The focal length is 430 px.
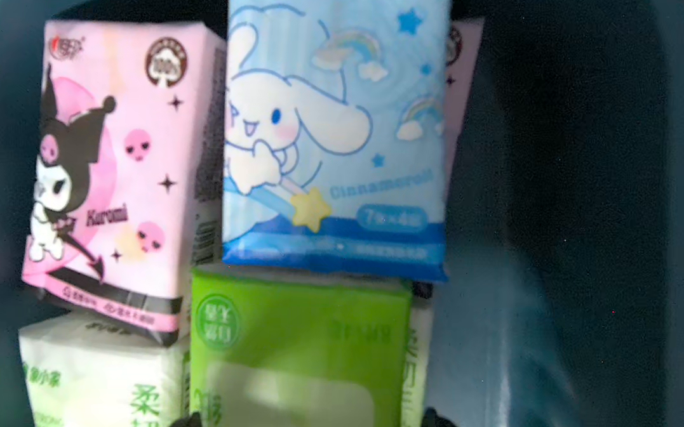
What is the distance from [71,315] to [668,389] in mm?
143

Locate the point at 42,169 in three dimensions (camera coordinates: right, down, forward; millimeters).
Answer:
(-81, -11, 108)

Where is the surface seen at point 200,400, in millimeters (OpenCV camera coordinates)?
(-35, 42, 103)

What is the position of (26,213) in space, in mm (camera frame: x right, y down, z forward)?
(-89, 0, 112)

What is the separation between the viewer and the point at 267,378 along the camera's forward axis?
3.90 inches

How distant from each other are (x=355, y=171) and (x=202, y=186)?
0.038 meters

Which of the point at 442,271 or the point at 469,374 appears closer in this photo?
the point at 442,271

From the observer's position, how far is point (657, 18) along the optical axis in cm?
7.9

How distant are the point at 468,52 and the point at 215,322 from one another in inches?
3.73

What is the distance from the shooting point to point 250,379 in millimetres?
100

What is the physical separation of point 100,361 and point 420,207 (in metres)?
0.089

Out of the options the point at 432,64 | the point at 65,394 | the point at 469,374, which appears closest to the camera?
the point at 432,64

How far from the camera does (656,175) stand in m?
0.085

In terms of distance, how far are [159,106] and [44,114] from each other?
36 mm

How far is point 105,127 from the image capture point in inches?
4.03

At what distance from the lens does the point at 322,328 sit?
96mm

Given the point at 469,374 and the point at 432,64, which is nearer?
the point at 432,64

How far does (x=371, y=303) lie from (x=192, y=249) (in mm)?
46

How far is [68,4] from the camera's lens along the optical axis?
0.106m

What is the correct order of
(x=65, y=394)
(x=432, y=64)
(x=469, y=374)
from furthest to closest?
(x=469, y=374), (x=65, y=394), (x=432, y=64)

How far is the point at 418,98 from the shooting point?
0.295 feet

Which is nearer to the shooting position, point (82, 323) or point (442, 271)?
point (442, 271)

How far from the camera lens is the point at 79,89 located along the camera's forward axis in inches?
4.06
